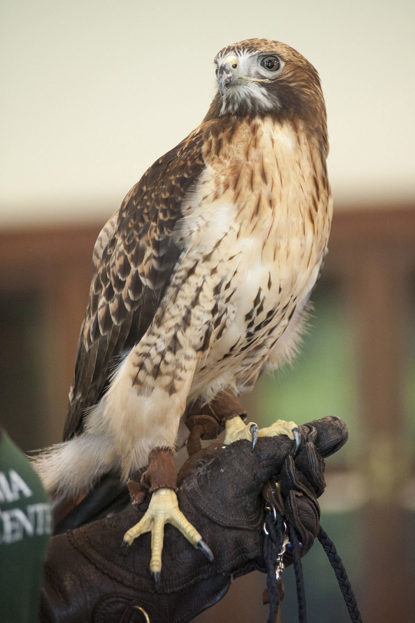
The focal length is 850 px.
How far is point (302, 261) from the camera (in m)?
0.705
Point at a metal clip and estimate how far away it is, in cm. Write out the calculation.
Position in the image: (280, 556)
Edge pixels: (276, 581), (285, 522)
Size in the image = sqrt((285 - 276)^2 + (581 - 522)^2) = 60 px
Physical size: about 4.7 cm
Depth = focal length * physical size / size in the image = 850 * 4.7 / 60 = 66.6 cm
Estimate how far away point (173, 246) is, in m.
0.688
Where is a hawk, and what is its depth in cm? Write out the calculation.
Position in the image: (200, 282)
Edge pixels: (125, 539), (297, 53)
Size in the image = sqrt((297 - 125)^2 + (539 - 53)^2) = 516 px
Physical size: about 42.4 cm
Depth = focal length * physical size / size in the image = 850 * 42.4 / 516 = 69.8 cm
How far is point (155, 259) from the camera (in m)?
0.697
